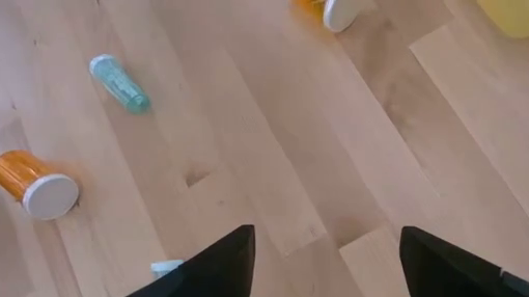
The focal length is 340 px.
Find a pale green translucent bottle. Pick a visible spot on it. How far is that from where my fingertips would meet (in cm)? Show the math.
Where the fingertips would meet: at (330, 245), depth ≈ 10.9 cm
Pale green translucent bottle: at (106, 69), depth ≈ 33.0 cm
Forward = object depth − fingertip depth = 33.0 − 10.9 = 22.1 cm
Right of the fingertips ≈ -20.0 cm
Down from the fingertips ≈ -13.6 cm
Straight-line distance = √(forward² + right² + down²) = √(22.1² + (-20.0)² + (-13.6)²) = 32.8 cm
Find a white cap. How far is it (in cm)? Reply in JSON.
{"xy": [53, 192], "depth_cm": 30.9}
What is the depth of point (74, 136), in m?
0.349
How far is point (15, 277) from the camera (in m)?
0.336
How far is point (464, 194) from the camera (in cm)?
27.2
